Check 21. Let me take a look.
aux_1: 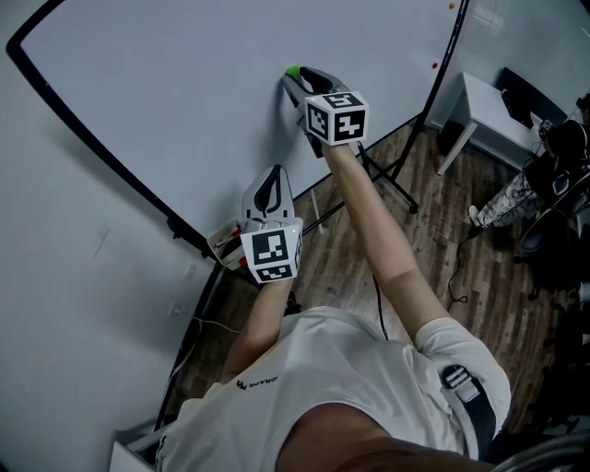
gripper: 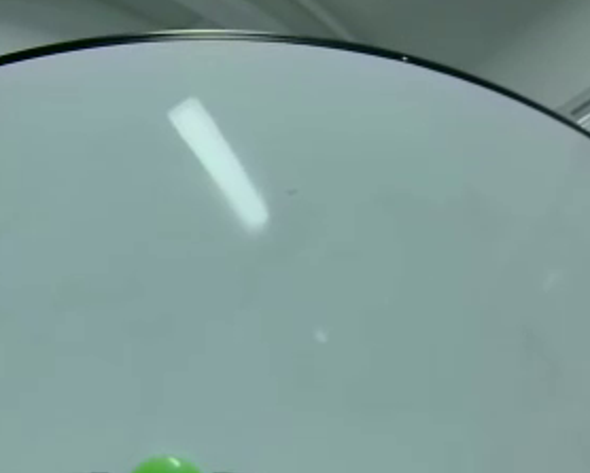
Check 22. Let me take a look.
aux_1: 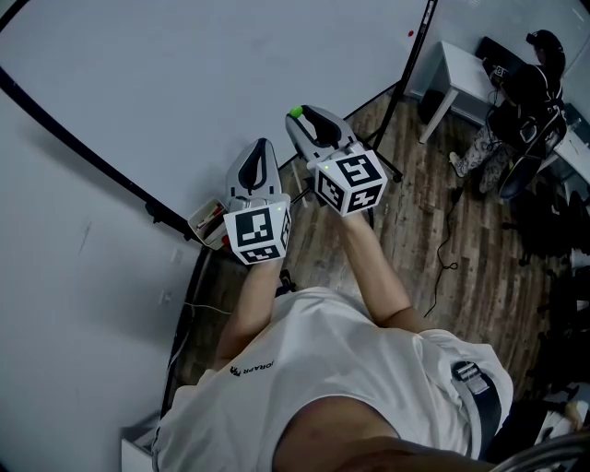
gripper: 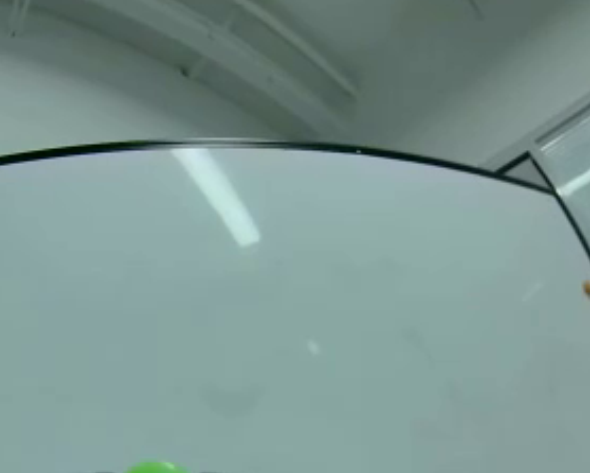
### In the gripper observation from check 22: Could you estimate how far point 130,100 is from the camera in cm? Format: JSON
{"value_cm": 144.7}

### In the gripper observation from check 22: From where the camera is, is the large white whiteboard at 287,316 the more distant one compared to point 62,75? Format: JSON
{"value": false}

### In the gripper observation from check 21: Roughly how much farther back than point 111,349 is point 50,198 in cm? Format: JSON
{"value_cm": 3.2}

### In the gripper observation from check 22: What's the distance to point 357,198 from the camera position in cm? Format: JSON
{"value_cm": 46.9}

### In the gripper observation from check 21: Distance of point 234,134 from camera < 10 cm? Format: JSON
{"value": false}

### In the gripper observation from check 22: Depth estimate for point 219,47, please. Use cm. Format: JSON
{"value_cm": 179.3}

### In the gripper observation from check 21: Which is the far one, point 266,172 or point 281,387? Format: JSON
{"value": "point 266,172"}

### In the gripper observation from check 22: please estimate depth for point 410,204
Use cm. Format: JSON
{"value_cm": 50.2}

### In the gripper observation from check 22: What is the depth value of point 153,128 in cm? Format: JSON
{"value_cm": 146.8}

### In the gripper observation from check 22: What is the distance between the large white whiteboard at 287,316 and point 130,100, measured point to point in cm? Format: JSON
{"value_cm": 156.9}

